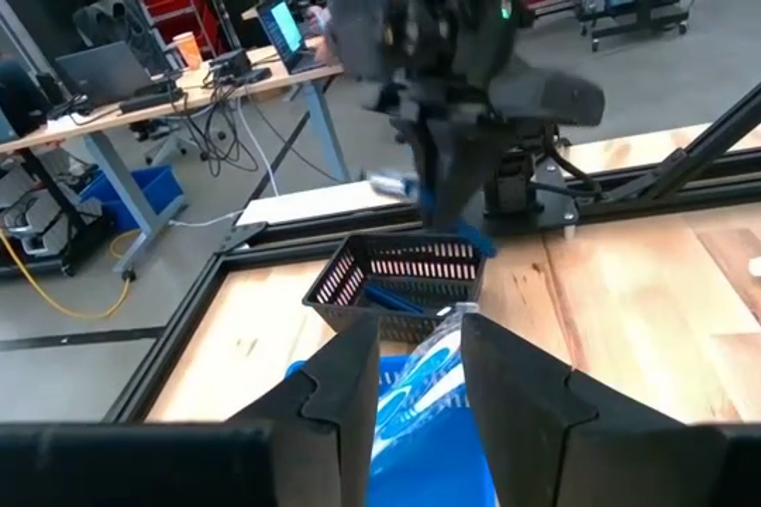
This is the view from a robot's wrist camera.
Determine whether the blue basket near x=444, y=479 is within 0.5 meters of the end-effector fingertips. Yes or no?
yes

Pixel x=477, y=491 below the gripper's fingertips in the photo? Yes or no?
yes

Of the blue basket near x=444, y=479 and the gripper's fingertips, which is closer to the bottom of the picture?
the blue basket near x=444, y=479

